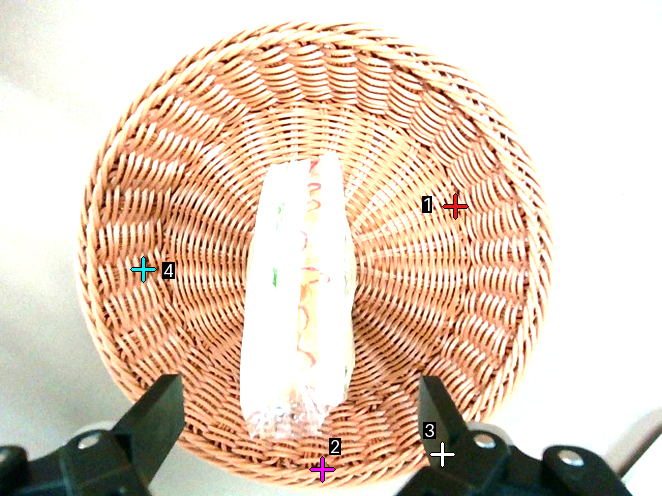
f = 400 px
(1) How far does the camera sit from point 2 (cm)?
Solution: 26.6 cm.
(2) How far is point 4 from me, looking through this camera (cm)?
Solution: 28.0 cm.
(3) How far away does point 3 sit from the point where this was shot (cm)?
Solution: 11.4 cm.
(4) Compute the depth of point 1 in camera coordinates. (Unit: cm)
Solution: 27.2 cm.
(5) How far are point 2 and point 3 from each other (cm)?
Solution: 17.9 cm.
